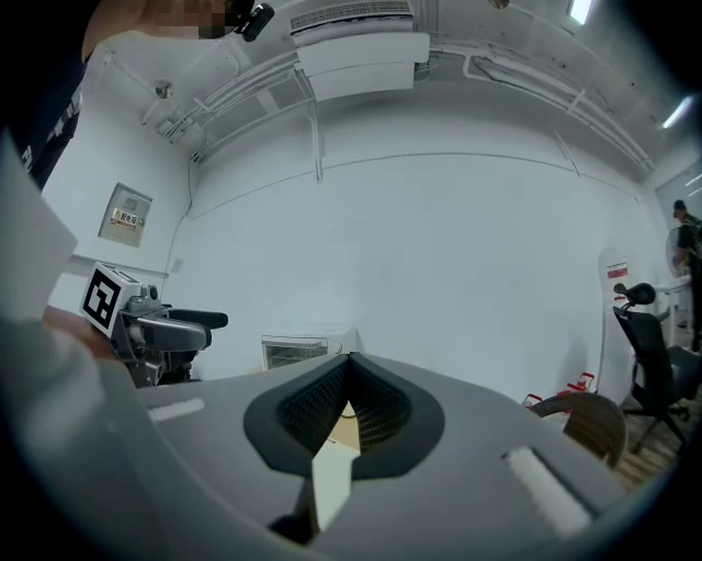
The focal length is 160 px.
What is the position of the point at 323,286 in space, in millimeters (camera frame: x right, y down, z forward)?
(-174, 65, 1028)

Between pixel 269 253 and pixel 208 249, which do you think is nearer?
pixel 269 253

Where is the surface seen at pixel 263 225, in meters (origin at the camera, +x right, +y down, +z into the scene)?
(-0.690, -0.405, 1.200)

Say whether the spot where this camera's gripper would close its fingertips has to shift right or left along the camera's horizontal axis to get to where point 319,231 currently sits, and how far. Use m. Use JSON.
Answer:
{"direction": "left", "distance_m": 0.202}

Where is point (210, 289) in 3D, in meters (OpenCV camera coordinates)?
(-1.288, 0.126, 1.250)

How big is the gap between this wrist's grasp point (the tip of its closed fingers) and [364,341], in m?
0.894

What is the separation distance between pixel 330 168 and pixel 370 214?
532 mm

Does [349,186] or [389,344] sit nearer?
[389,344]

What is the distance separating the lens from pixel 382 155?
3.553 feet

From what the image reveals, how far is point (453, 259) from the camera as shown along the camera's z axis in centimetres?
89.3

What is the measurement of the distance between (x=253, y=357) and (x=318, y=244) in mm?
964

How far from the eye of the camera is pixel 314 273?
3.451ft

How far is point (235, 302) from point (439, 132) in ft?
7.174

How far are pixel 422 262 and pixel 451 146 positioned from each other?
1013 mm

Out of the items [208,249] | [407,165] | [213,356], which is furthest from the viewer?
[208,249]

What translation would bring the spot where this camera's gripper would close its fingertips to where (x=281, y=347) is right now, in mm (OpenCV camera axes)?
(-330, 297, 628)

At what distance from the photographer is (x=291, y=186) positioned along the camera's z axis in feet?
3.934

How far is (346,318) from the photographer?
3.189 feet

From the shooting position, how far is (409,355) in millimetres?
870

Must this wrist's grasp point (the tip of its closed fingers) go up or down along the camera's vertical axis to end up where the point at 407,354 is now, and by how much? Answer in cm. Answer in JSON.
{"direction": "down", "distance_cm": 39.8}

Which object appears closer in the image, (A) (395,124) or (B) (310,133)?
(A) (395,124)

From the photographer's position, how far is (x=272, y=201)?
1.218 metres

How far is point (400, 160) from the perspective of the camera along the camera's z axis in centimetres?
104.7

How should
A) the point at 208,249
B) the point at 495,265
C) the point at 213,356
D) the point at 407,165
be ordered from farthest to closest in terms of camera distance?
the point at 208,249 → the point at 213,356 → the point at 407,165 → the point at 495,265

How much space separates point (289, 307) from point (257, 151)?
5.462 ft

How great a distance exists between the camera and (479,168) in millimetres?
921

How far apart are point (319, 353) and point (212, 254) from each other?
1.437 meters
